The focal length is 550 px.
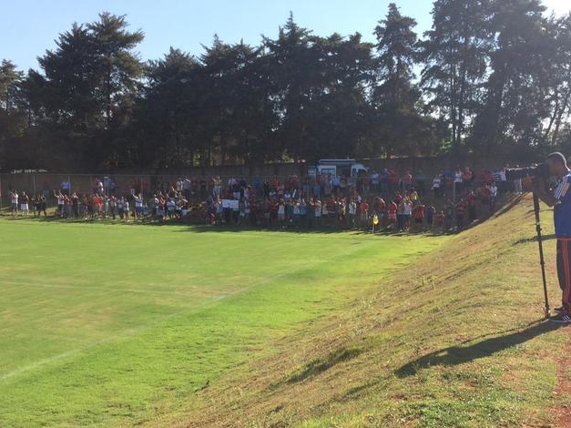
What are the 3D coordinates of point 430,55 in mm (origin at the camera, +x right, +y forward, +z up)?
(11085, 42054, 12165)

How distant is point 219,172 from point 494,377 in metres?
49.2

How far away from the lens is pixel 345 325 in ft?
32.0

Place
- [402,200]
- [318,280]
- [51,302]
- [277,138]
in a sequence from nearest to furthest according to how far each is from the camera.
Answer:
[51,302], [318,280], [402,200], [277,138]

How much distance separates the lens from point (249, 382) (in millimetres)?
7559

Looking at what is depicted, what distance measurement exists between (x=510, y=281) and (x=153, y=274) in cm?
1085

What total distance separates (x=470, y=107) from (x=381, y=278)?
29.4m

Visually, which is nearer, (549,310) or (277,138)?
(549,310)

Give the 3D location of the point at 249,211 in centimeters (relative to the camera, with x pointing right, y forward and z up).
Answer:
(-221, 3338, 14)

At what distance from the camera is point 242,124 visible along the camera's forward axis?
52597 millimetres

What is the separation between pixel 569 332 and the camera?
6.17 m

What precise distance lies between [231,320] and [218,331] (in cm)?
78

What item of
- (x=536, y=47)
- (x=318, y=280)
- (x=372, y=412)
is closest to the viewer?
(x=372, y=412)

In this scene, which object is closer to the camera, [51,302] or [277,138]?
[51,302]

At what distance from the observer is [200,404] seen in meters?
7.10

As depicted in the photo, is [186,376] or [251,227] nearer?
[186,376]

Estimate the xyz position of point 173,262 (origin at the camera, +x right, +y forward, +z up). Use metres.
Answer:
(-3.85, 18.89, -1.68)

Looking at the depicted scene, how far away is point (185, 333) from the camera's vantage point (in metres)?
10.5

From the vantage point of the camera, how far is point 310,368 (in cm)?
715

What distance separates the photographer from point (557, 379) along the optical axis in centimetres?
489

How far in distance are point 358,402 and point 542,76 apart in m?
41.2

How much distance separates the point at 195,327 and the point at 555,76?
3934 centimetres

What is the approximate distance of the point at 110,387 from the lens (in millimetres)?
7940
